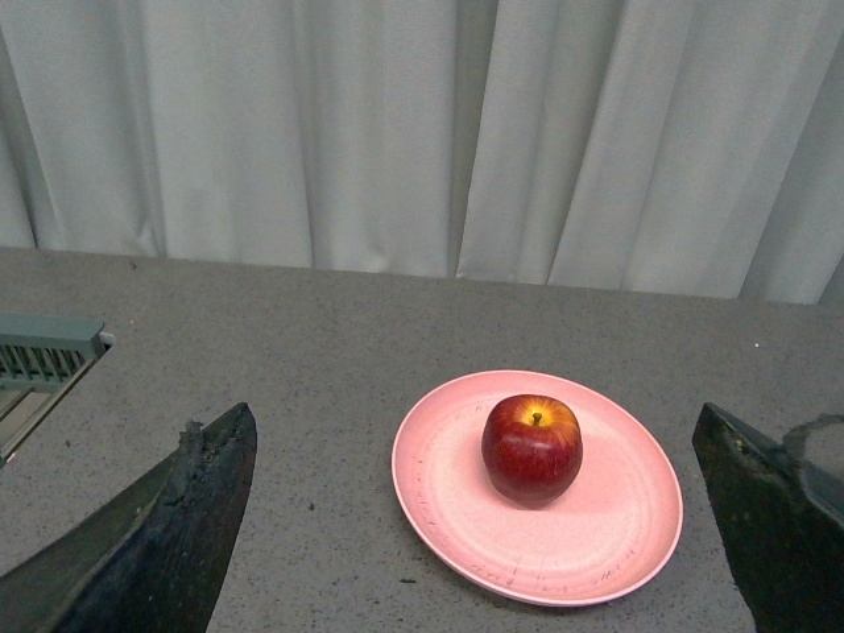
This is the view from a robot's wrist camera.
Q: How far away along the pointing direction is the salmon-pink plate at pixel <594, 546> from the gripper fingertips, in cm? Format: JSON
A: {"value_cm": 17}
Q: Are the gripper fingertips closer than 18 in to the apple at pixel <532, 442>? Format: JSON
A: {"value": true}
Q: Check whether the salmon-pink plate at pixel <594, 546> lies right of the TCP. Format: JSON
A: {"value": true}
